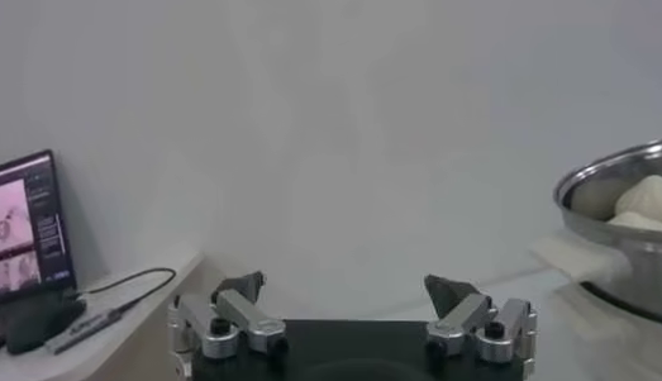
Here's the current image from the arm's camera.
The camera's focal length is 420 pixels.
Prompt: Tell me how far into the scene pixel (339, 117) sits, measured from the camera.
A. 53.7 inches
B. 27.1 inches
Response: B. 27.1 inches

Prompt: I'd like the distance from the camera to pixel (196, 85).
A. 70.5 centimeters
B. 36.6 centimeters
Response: A. 70.5 centimeters

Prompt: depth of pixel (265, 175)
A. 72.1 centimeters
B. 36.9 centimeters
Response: A. 72.1 centimeters

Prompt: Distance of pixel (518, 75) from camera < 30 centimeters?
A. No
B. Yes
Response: A. No

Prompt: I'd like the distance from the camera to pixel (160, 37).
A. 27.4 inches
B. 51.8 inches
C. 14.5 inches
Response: A. 27.4 inches

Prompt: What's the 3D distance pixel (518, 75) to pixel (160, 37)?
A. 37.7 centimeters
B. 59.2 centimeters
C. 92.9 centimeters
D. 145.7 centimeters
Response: B. 59.2 centimeters

